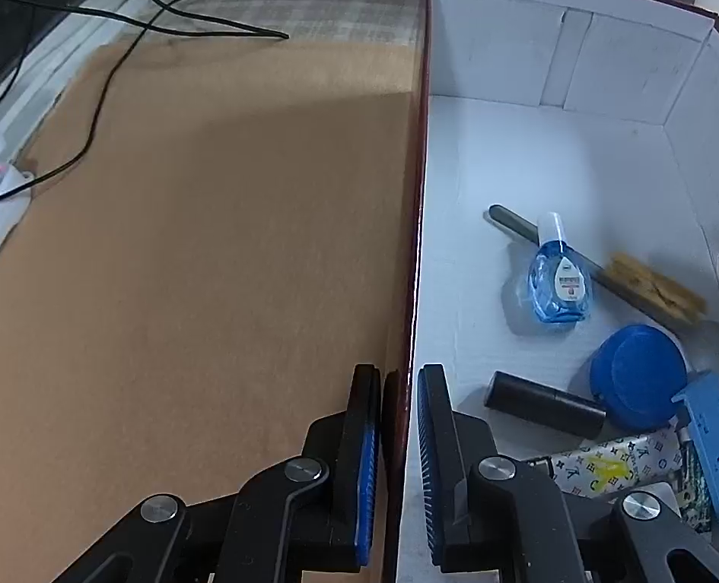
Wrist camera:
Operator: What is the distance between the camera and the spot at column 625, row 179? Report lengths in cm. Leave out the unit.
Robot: 25.1
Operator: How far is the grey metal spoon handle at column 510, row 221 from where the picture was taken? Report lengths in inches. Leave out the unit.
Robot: 9.2
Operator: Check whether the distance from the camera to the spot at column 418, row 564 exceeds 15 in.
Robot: No
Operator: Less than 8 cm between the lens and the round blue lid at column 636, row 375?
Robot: No
